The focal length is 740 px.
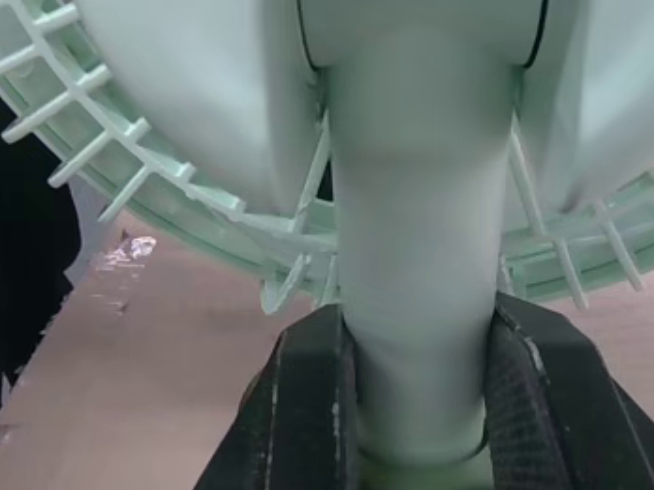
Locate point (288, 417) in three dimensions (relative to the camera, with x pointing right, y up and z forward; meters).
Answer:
(-0.004, -0.016, 0.068)

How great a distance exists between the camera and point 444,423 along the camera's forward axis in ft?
0.295

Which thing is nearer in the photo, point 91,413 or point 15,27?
point 15,27

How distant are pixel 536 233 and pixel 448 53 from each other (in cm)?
5.3

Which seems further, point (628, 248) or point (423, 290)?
point (628, 248)

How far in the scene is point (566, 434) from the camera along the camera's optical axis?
64 mm

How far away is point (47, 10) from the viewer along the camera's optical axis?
0.102 m

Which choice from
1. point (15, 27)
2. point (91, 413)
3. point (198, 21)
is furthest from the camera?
point (91, 413)

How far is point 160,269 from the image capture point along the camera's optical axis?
293 mm

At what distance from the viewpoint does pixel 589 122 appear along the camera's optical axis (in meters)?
0.058

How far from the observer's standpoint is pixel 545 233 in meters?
0.109

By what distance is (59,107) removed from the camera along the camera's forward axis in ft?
0.343

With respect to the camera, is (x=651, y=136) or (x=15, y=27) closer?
(x=651, y=136)

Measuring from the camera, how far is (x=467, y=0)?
60 millimetres

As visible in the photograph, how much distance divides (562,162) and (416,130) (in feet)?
0.046

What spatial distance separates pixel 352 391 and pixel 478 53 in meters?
0.035

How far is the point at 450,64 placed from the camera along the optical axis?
64mm

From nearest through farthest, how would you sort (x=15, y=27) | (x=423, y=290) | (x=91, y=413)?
(x=423, y=290) → (x=15, y=27) → (x=91, y=413)

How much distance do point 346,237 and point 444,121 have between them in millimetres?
18

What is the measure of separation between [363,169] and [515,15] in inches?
0.80

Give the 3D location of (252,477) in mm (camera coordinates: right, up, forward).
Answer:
(-7, -20, 64)

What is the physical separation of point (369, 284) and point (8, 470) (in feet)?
0.592

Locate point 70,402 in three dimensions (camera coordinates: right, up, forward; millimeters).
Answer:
(-82, -51, 238)
